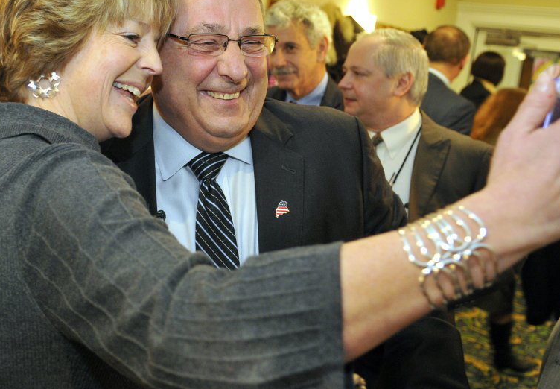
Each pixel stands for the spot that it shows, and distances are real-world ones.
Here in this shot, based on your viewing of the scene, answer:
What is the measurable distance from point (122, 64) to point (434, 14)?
8450 millimetres

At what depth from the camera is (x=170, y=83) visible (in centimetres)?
173

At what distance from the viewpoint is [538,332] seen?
4797mm

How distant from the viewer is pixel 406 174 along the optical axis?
311 centimetres

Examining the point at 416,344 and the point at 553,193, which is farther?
the point at 416,344

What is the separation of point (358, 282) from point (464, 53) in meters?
4.61

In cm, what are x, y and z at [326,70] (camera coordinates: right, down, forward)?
(35, -93, 489)

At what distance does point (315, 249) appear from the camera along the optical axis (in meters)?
0.74

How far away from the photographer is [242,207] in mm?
1691

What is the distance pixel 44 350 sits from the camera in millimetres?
940

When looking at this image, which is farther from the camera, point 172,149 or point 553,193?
point 172,149

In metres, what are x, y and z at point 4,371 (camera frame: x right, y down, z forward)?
(-0.41, 0.26, 0.96)

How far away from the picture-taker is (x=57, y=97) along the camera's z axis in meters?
1.11

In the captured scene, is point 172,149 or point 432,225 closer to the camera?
point 432,225

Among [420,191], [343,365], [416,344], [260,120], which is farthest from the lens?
[420,191]

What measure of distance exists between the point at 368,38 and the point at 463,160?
0.97 meters

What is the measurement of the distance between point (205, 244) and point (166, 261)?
821mm

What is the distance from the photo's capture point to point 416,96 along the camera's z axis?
344 cm

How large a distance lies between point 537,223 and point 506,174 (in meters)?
0.06

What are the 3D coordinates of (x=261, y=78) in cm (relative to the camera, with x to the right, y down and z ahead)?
(-5, -31, 176)

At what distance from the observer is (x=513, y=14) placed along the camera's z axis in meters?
8.67

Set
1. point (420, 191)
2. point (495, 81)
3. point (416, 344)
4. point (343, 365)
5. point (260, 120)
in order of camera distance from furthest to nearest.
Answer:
point (495, 81) → point (420, 191) → point (260, 120) → point (416, 344) → point (343, 365)

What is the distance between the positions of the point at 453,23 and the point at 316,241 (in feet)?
28.0
